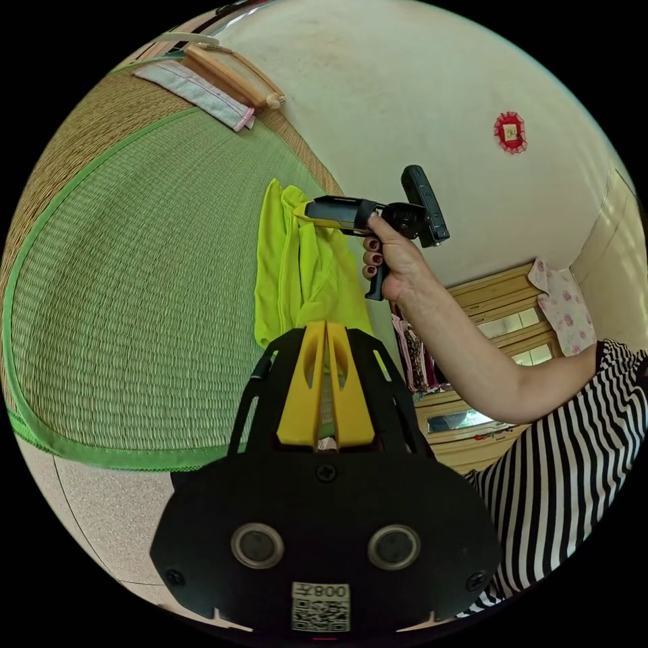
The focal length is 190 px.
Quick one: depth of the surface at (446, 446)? 1482 millimeters
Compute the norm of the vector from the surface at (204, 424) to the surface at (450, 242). 1804 millimeters
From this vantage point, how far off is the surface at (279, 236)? 299 millimeters
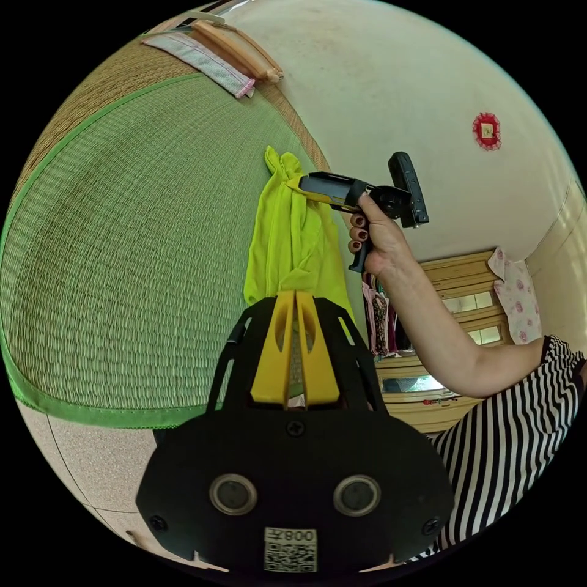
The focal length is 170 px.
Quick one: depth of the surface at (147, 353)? 97 millimeters
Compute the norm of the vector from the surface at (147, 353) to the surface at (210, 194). 186 millimeters
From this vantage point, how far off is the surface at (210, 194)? 174 millimeters
